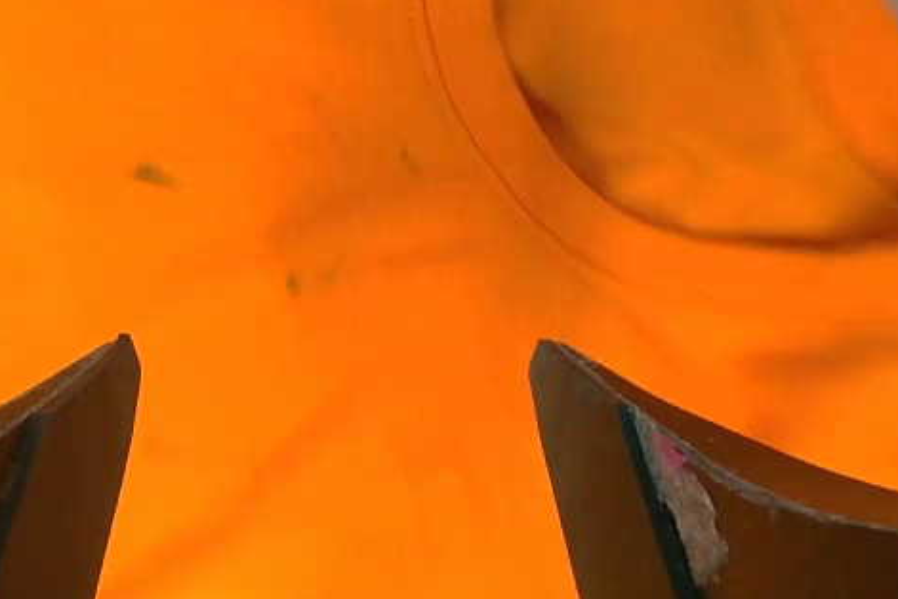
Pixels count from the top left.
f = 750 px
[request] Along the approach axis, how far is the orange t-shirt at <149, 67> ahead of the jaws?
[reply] 85 mm.
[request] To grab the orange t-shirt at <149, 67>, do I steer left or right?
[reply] Left.
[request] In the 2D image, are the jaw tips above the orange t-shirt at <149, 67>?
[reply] No.
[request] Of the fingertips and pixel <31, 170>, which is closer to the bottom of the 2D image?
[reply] The fingertips.
